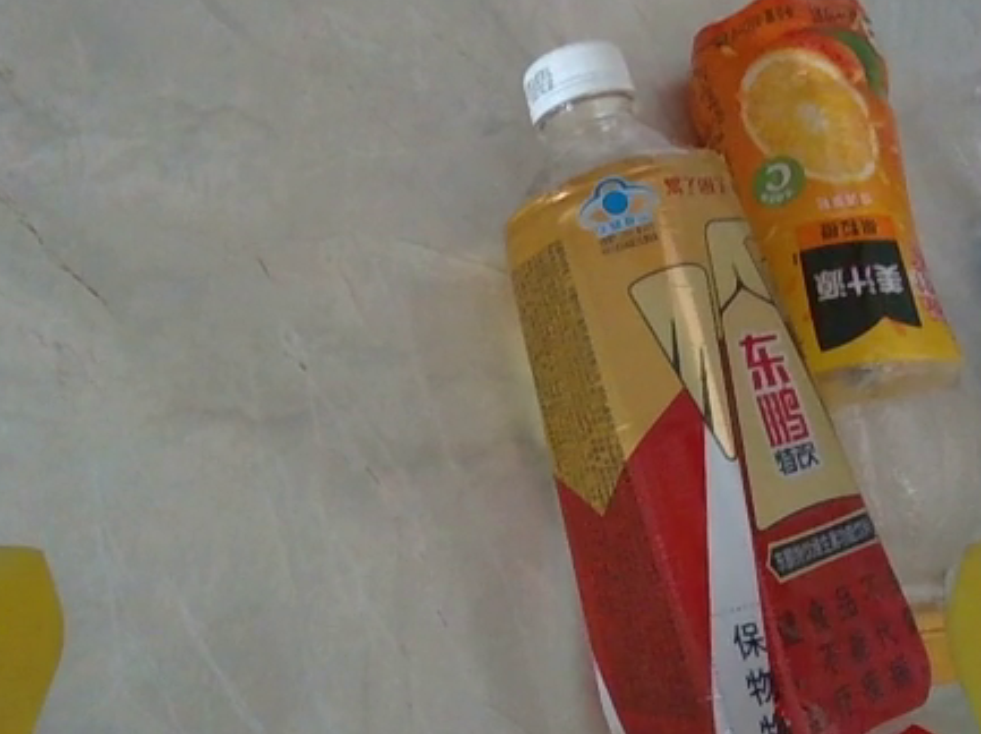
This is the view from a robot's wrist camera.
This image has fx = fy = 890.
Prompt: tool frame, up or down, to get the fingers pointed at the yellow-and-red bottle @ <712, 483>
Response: down

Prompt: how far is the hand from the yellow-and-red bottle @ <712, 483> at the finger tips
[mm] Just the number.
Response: 112

